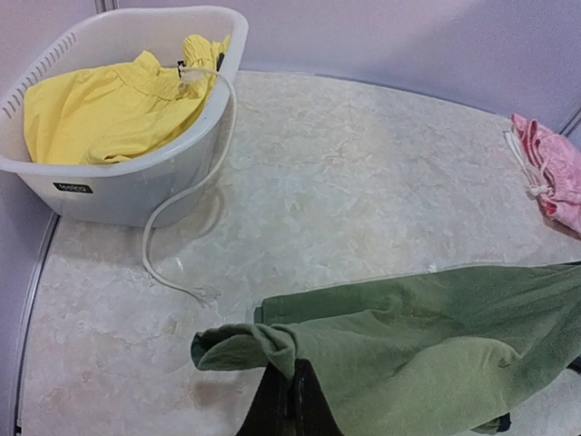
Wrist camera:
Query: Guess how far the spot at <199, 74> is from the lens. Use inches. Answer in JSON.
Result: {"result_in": 11.5}
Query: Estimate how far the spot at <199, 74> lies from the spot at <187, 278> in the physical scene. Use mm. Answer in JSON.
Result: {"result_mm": 220}
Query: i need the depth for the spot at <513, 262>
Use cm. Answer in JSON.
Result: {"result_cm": 39.4}
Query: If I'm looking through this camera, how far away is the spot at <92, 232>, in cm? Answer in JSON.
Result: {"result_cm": 33.5}
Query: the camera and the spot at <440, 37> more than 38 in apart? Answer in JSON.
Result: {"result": false}
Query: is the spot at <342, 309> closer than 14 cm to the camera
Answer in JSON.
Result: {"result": false}
